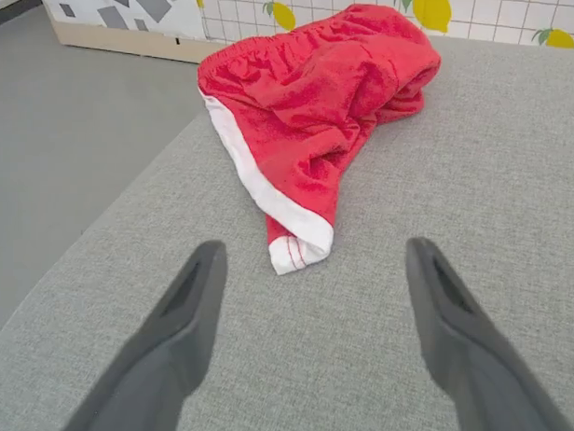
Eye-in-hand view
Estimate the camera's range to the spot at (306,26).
~0.440m

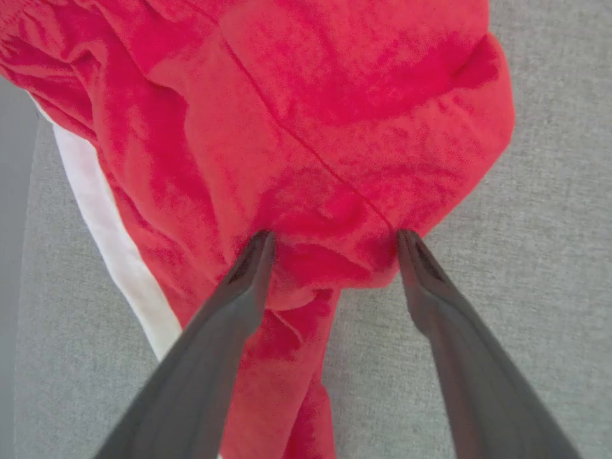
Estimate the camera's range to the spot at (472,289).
~0.122m

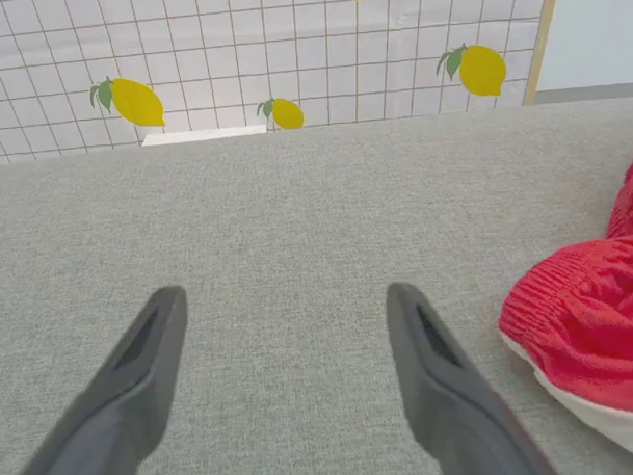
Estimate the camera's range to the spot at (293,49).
~0.839m

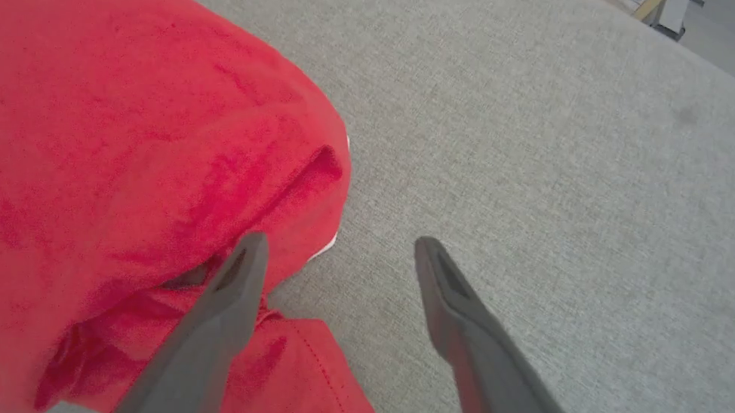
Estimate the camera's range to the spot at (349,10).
~0.216m

